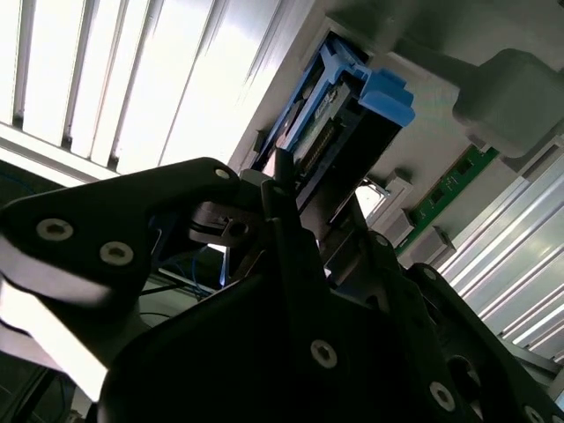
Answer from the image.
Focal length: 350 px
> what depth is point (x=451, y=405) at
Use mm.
65 mm.
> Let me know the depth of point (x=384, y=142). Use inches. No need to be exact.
5 in.
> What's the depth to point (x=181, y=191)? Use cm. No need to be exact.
9 cm.
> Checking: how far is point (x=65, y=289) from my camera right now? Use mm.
63 mm.
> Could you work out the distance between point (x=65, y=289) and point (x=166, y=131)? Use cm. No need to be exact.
24 cm.
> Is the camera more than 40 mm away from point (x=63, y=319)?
Yes.
